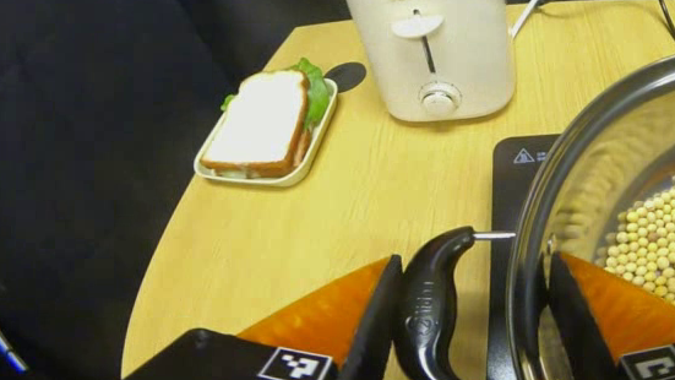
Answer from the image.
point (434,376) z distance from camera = 4.3 inches
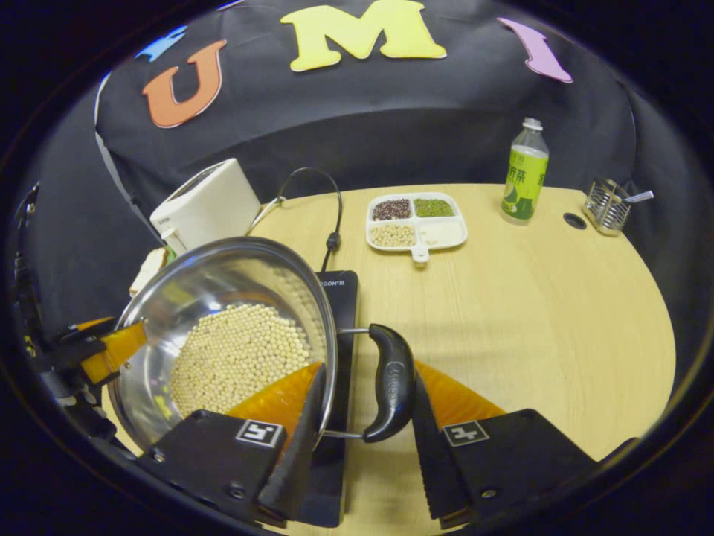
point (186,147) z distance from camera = 17.5 inches
